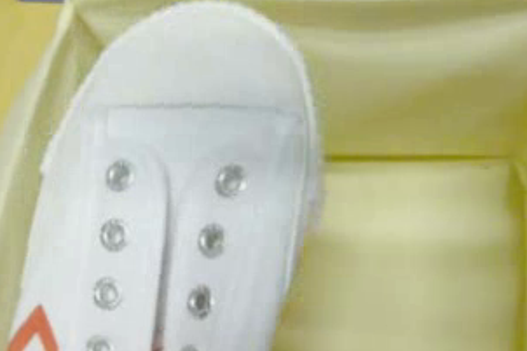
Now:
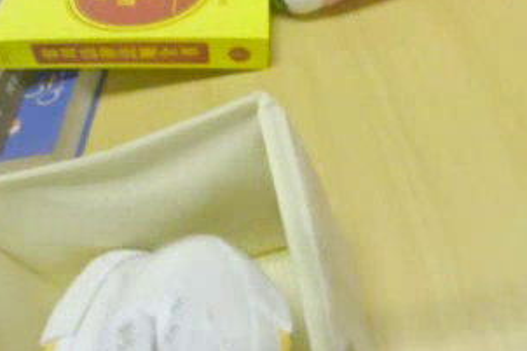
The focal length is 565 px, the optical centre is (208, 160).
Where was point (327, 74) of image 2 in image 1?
out of view
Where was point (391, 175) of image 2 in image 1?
out of view
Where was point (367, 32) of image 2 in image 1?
out of view
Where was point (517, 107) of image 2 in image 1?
out of view
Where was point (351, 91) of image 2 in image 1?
out of view
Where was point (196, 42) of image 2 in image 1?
out of view
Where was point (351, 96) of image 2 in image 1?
out of view
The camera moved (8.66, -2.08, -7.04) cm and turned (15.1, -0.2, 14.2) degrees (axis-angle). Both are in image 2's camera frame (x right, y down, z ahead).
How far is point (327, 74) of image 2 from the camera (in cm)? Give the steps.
In image 1: out of view, so can't triangulate
Estimated depth: about 45.7 cm
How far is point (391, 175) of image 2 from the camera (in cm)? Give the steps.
In image 1: out of view, so can't triangulate
Estimated depth: about 37.0 cm
